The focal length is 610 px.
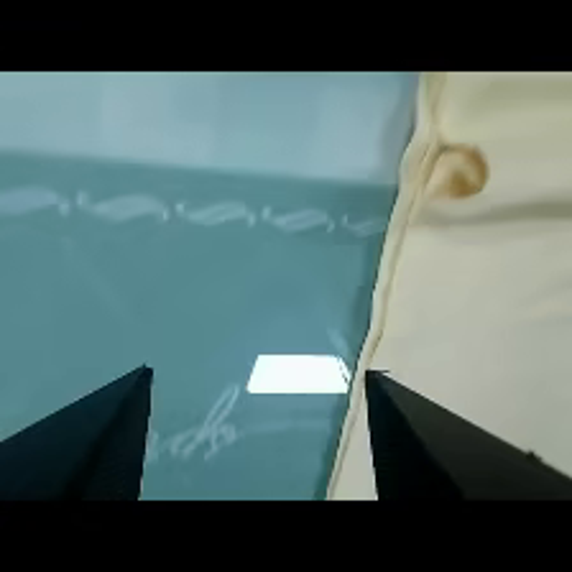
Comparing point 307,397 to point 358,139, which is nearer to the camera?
point 358,139

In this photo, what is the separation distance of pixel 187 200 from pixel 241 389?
0.327 ft

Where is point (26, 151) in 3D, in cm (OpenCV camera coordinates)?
(-8.2, -4.9, 20.9)

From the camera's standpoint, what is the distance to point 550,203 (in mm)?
297

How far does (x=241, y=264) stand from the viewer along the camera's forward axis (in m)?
0.257

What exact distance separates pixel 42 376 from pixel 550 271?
25.4 cm

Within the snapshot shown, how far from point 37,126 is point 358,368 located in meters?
0.186

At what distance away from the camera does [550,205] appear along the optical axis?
0.298 metres

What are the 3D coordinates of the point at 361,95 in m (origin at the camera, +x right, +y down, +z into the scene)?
(0.037, -0.078, 0.239)

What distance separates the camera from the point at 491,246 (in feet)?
0.976

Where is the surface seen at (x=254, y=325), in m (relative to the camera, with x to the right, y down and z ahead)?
(-0.006, 0.013, 0.275)

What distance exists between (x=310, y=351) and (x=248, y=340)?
3.5cm

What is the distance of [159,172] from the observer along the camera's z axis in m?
0.227

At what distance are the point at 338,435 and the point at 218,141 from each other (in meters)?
0.175

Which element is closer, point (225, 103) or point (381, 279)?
point (225, 103)

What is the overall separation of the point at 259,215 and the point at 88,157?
2.77 inches

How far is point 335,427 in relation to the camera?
1.060ft

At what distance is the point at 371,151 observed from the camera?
0.831 ft

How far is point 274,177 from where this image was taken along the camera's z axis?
24.3 centimetres

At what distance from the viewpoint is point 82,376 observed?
25.6cm
